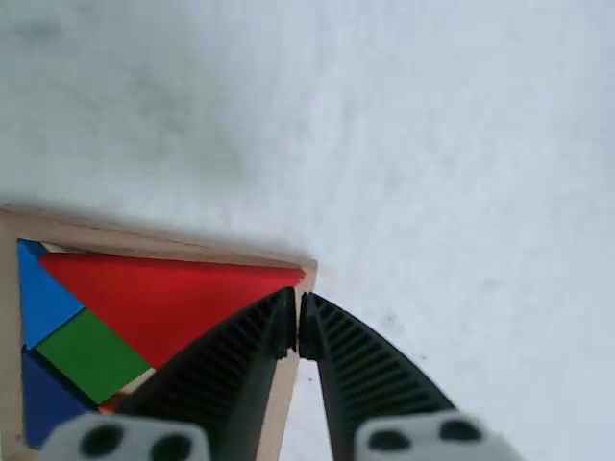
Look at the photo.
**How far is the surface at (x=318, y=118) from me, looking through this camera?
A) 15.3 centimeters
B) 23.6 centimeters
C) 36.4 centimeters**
A

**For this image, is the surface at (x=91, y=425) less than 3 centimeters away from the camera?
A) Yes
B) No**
B

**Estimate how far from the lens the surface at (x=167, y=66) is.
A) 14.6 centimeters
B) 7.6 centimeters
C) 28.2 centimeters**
A

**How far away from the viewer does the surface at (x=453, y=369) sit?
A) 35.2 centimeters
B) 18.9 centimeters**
B

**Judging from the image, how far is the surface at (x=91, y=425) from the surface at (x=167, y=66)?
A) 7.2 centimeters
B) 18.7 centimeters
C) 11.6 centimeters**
C

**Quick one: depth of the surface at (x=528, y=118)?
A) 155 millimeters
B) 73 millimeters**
A

